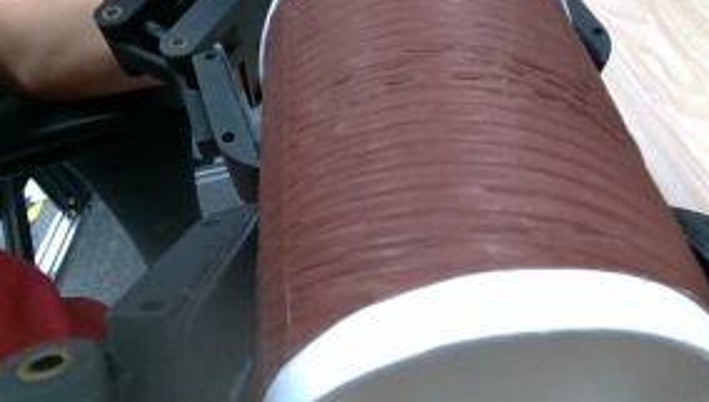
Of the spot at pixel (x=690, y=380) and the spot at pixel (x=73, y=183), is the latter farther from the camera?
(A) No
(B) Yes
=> (B)
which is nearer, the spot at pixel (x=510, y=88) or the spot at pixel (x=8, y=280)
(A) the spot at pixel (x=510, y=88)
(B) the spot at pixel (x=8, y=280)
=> (A)
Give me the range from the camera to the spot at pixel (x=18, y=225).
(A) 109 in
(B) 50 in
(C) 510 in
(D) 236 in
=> (B)
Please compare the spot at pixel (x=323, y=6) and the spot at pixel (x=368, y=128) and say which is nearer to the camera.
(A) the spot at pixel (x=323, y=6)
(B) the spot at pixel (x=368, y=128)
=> (B)
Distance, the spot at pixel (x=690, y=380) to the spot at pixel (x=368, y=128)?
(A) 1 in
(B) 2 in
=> (B)
